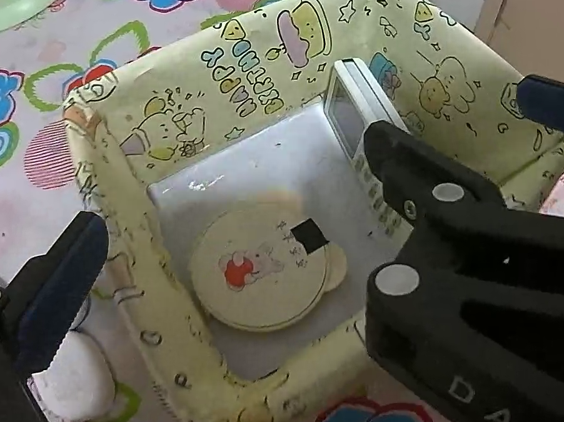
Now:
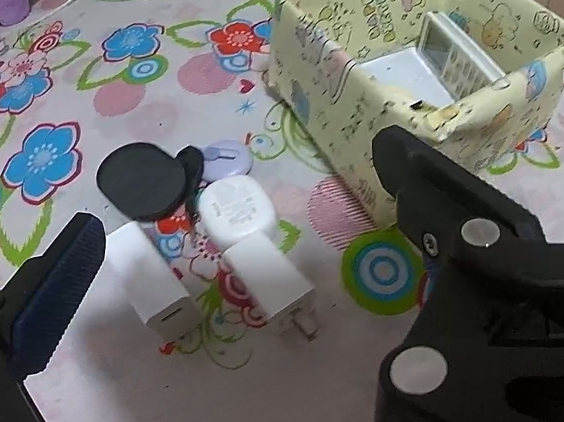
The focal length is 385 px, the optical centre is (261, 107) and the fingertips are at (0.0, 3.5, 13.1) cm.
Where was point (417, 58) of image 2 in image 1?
[323, 121]
